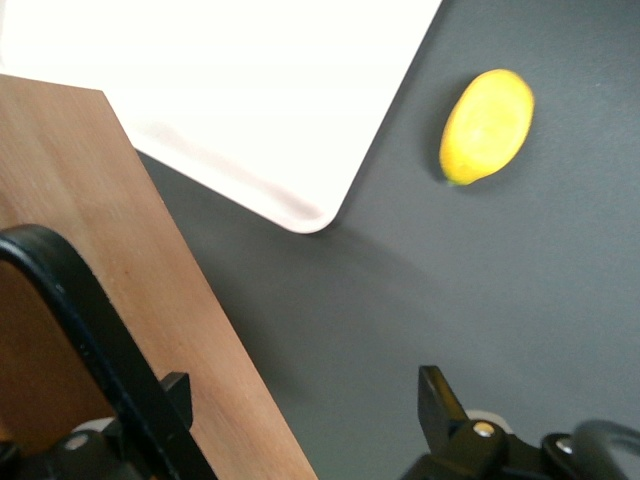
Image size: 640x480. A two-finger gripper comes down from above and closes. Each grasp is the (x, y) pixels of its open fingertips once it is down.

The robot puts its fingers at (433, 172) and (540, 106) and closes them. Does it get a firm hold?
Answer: Yes

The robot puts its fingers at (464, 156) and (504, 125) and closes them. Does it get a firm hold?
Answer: No

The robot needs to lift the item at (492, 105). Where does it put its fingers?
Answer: [[432, 116], [528, 143]]

